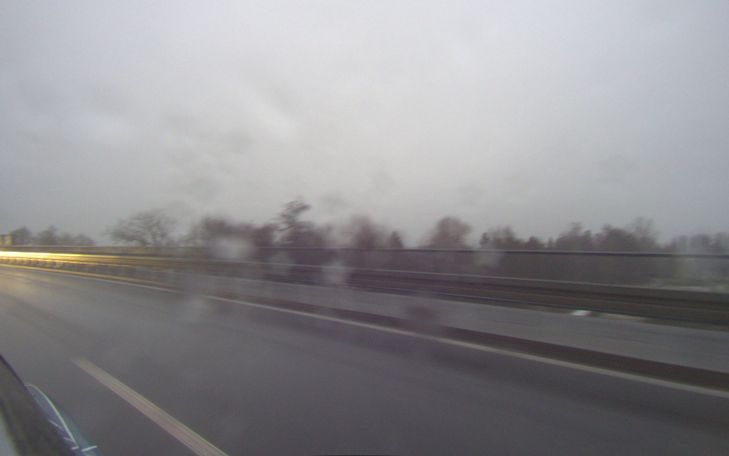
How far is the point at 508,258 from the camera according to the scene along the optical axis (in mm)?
6515

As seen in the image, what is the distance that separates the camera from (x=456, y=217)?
62.7 meters

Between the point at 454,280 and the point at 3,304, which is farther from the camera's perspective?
the point at 3,304

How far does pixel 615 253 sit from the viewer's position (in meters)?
5.59

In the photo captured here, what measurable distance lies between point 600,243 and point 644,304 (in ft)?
5.59

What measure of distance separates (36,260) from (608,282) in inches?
1100

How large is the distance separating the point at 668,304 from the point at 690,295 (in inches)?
8.6

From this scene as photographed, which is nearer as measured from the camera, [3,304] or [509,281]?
[509,281]

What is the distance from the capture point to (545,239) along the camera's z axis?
6205 mm

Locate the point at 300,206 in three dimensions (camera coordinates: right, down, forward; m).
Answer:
(-5.92, -1.97, 38.27)

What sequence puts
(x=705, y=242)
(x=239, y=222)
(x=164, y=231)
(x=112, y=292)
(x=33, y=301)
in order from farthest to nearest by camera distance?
(x=239, y=222), (x=164, y=231), (x=112, y=292), (x=33, y=301), (x=705, y=242)

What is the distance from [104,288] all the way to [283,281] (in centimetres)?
511

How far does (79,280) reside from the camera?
515 inches

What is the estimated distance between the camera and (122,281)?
1295cm

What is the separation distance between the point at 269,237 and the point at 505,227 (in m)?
28.0

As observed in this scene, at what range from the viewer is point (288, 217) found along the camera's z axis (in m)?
37.3

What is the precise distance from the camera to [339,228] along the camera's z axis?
35536 mm

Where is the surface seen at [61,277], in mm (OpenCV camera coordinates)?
(-11404, 1888, 14540)

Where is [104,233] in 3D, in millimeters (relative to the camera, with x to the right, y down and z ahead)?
(-36489, 966, 54324)

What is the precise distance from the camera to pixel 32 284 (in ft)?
42.2

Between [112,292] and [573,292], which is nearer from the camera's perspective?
[573,292]

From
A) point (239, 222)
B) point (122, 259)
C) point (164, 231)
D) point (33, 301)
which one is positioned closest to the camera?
point (33, 301)

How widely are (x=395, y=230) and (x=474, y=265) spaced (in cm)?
3060
